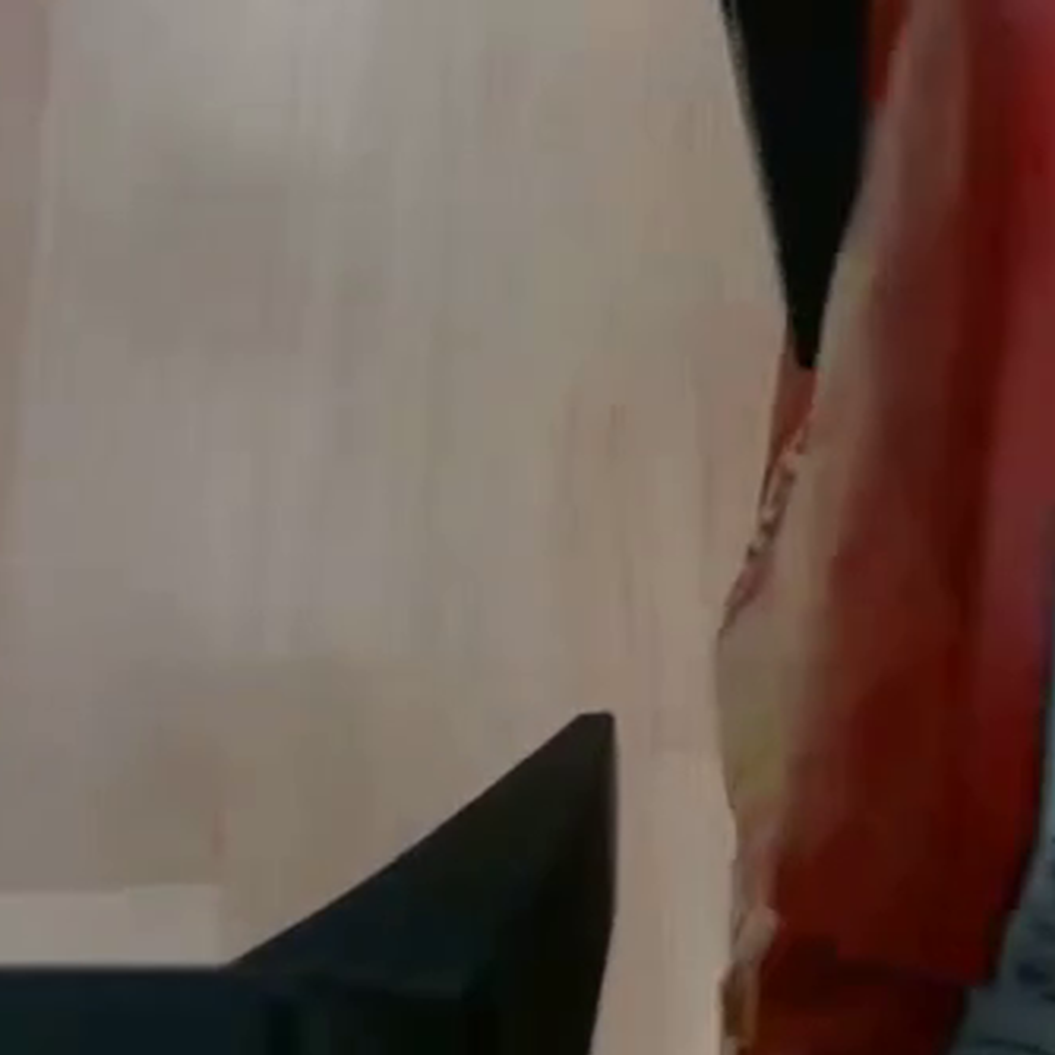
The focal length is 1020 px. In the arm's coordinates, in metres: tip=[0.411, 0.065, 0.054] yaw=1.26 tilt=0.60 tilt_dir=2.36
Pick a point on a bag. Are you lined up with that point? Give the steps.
Bag: pixel (1002, 633)
Spot straight below the gripper: (777, 747)
Error right in the picture ≈ -0.011 m, ignoring height (the point only appears right of the landing spot because of the viewpoint)
Error up in the picture ≈ 0.006 m
Picture right, in the arm's axes = (cos(yaw), sin(yaw)) = (cos(1.26), sin(1.26)) = (0.306, 0.952)
Picture up, in the arm's axes = (-sin(yaw), cos(yaw)) = (-0.952, 0.306)
Move = error right × picture right + error up × picture up = -0.011 × (0.306, 0.952) + 0.006 × (-0.952, 0.306) = (-0.009, -0.009) m
New position = tip + move = (0.411, 0.065) + (-0.009, -0.009) = (0.402, 0.056) m
Length of the move = √((-0.009)² + (-0.009)²) = 0.013 m
Lined up (within 0.02 m)? 0.013 < 0.02, so yes
